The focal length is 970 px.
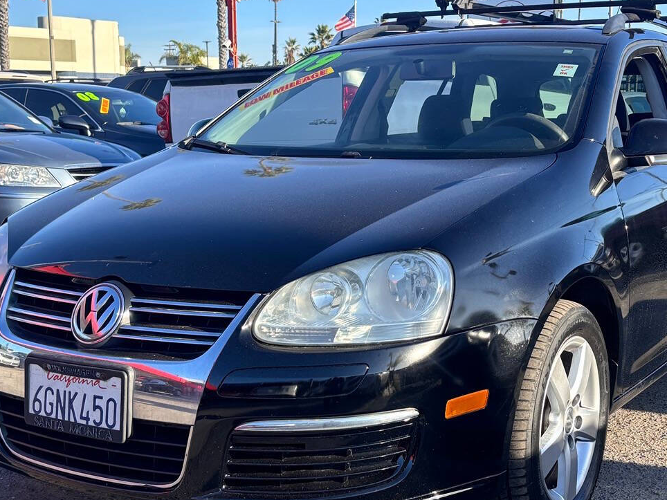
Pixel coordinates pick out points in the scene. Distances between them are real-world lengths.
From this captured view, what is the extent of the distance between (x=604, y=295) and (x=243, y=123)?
71.6 inches

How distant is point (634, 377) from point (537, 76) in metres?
1.24

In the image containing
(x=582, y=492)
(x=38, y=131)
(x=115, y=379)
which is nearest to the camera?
(x=115, y=379)

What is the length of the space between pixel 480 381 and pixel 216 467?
0.75m

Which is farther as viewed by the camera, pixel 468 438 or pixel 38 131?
pixel 38 131

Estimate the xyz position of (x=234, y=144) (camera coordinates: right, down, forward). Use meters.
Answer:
(-0.41, -0.44, 4.08)

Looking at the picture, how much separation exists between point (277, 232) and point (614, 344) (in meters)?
1.33

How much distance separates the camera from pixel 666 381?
4.91 meters

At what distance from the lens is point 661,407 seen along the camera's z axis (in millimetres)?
4449

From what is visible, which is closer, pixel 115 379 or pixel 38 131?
pixel 115 379

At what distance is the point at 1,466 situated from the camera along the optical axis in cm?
298

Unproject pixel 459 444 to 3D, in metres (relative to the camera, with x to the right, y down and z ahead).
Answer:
(0.35, 0.53, 2.65)

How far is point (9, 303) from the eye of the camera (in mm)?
2970

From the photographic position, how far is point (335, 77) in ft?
14.8

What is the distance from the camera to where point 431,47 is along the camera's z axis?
4309 mm

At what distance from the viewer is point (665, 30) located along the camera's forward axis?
4668mm

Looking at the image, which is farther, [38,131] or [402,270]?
[38,131]

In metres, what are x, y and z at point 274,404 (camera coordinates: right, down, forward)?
(-0.15, 0.40, 2.51)

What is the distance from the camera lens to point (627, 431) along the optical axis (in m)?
4.09

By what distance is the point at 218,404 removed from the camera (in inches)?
99.6

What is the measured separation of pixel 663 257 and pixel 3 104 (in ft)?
23.8

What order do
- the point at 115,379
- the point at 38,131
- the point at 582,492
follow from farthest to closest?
1. the point at 38,131
2. the point at 582,492
3. the point at 115,379

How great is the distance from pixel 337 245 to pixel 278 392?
0.46 m
